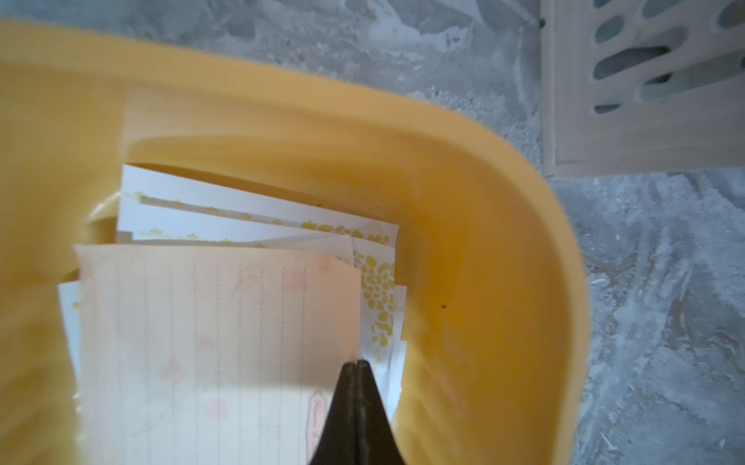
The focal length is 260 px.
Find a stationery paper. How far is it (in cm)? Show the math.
Location: (221, 343)
Edges: (82, 354), (358, 355)
Size in the image = √((358 - 82)² + (355 - 354)²) = 276 px
Real size ≈ 9.6 cm
Depth = focal length · real size / size in the image = 260 · 9.6 / 276 = 9.0 cm
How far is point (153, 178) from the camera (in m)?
0.09
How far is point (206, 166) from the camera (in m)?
0.09
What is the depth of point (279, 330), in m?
0.10
